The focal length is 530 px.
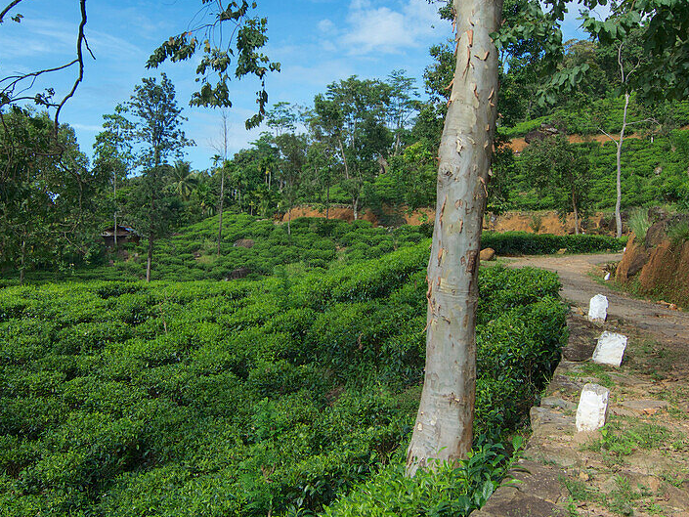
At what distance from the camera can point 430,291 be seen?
360 centimetres

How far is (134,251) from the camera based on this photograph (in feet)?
103

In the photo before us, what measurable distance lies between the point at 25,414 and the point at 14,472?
0.93 m

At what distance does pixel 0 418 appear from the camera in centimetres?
641

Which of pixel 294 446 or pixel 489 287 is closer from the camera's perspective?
pixel 294 446

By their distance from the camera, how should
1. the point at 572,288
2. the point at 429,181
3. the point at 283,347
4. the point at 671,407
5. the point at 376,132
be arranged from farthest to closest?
1. the point at 376,132
2. the point at 429,181
3. the point at 572,288
4. the point at 283,347
5. the point at 671,407

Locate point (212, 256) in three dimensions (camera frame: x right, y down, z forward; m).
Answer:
(-8.26, -0.14, 32.27)

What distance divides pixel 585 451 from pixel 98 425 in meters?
5.14

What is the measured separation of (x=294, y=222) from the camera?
36462 millimetres

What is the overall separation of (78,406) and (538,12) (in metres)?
6.81

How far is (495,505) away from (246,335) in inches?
251

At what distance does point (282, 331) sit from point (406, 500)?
6.15 metres

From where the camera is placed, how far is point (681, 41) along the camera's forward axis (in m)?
4.24

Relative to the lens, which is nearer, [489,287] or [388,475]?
[388,475]

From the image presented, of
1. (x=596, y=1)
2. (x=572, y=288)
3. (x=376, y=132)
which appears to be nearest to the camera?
(x=596, y=1)

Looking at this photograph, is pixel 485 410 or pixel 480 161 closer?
pixel 480 161

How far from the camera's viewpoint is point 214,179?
45.8 meters

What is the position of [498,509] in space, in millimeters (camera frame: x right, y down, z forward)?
(797, 1307, 2860)

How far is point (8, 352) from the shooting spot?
817cm

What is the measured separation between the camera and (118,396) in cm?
680

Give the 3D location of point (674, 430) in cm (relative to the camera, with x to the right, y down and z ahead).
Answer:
(225, 117, 380)

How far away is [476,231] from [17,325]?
9448 millimetres

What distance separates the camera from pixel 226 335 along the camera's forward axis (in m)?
9.16
